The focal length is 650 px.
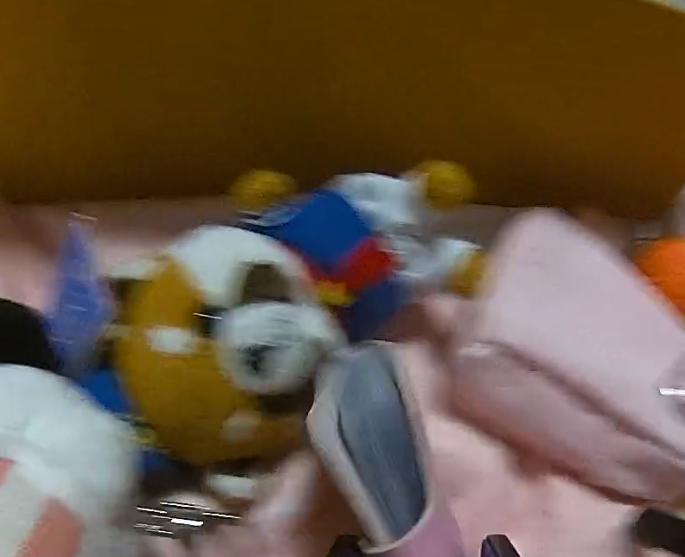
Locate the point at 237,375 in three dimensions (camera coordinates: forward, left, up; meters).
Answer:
(0.162, 0.027, -0.024)

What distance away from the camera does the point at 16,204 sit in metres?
0.232

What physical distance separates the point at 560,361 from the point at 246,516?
0.110 meters

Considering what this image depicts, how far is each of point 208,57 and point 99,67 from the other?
0.114ft

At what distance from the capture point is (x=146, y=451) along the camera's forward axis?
0.541ft

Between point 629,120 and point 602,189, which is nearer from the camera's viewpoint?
point 629,120

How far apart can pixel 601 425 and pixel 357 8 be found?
0.153 meters

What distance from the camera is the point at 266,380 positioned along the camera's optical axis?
16.4 cm

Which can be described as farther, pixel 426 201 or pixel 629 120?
pixel 629 120

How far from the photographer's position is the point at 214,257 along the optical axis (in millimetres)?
172

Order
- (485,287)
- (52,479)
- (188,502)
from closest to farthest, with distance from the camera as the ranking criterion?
(52,479) < (188,502) < (485,287)

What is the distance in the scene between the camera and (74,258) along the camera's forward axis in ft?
0.579

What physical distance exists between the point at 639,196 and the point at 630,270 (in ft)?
0.127

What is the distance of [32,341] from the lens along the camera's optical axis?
0.506 feet

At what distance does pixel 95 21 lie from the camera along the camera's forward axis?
172mm

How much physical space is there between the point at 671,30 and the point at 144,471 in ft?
0.706

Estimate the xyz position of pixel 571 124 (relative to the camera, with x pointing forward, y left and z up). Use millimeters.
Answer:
(227, -83, 60)

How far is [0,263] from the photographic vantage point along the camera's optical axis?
0.683 ft

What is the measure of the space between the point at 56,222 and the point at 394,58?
0.138 m

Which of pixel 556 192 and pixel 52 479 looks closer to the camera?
pixel 52 479

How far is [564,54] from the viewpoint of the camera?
19.7 cm

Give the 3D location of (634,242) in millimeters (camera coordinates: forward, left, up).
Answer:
(267, -128, 19)

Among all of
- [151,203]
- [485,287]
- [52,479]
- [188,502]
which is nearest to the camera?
[52,479]
